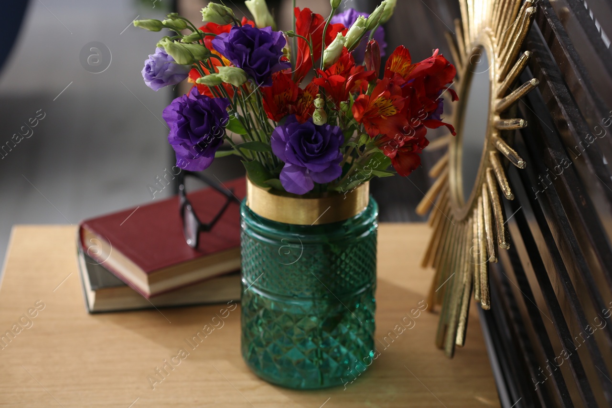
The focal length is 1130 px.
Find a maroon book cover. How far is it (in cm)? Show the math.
Location: (166, 241)
Endpoints: (88, 253), (239, 229)
Apparent size = sqrt((239 - 88)^2 + (253 - 229)^2) = 153 px
Actual size ≈ 16.5 cm
Depth = focal length * actual size / apparent size = 1130 * 16.5 / 153 = 121.9 cm
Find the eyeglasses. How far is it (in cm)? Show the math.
Location: (192, 215)
Endpoints: (192, 247), (204, 177)
Apparent size = sqrt((204 - 192)^2 + (247 - 177)^2) = 71 px
Actual size ≈ 7.8 cm
Depth = focal length * actual size / apparent size = 1130 * 7.8 / 71 = 124.1 cm
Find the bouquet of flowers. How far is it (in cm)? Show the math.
Location: (296, 93)
Endpoints: (143, 72), (453, 127)
Apparent size = sqrt((453 - 143)^2 + (127 - 72)^2) = 315 px
Actual size ≈ 27.6 cm
Depth = focal length * actual size / apparent size = 1130 * 27.6 / 315 = 99.0 cm
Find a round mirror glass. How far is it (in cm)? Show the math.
Location: (474, 118)
Endpoints: (466, 198), (481, 47)
Apparent size = sqrt((481 - 466)^2 + (198 - 47)^2) = 152 px
Actual size ≈ 15.0 cm
Depth = focal length * actual size / apparent size = 1130 * 15.0 / 152 = 111.5 cm
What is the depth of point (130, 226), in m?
1.250
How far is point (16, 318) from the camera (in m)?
1.165
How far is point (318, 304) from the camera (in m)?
1.055
